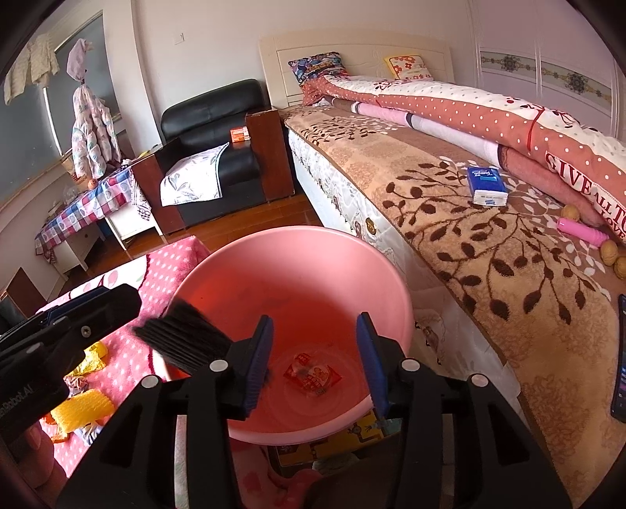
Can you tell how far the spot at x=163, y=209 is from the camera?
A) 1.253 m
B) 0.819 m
A)
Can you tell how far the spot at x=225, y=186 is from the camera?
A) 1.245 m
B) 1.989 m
A)
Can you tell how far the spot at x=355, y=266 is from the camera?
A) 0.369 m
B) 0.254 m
B)
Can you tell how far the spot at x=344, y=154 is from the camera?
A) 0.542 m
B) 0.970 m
A)
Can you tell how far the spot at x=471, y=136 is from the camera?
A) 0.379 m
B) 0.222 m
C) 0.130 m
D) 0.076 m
A)
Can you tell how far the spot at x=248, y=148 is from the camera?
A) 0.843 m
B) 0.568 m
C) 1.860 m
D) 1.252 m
D)
